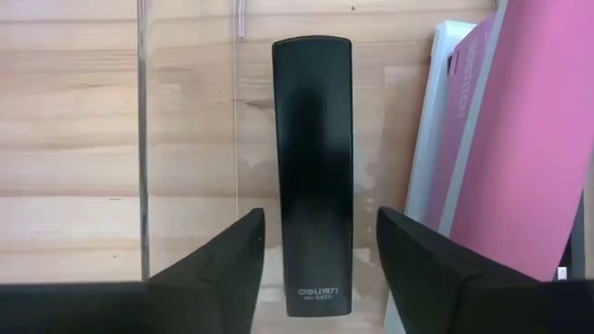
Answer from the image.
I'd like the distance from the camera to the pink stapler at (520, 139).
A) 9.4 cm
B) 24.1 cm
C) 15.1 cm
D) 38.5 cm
A
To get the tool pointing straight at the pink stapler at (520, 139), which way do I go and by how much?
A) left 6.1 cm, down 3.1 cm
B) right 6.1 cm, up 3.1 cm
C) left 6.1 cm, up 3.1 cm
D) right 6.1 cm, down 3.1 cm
B
